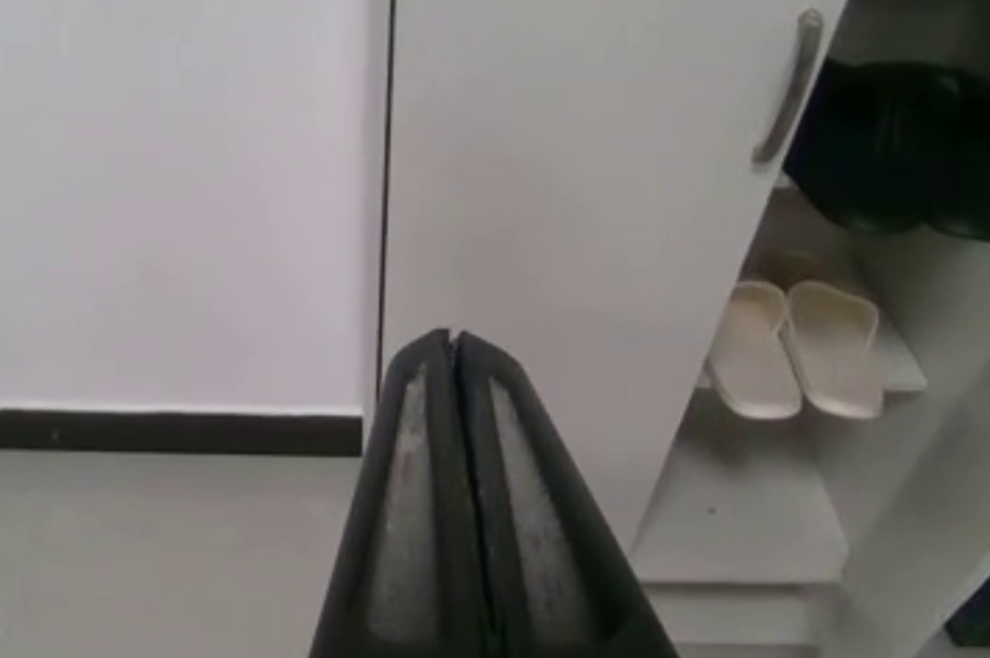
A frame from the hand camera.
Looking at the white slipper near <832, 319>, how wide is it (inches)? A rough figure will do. roughly 4 in
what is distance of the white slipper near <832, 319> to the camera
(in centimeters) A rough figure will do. roughly 95 cm
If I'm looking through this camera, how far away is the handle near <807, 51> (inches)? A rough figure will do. roughly 23 in
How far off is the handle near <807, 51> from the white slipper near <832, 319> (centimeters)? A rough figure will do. roughly 45 cm
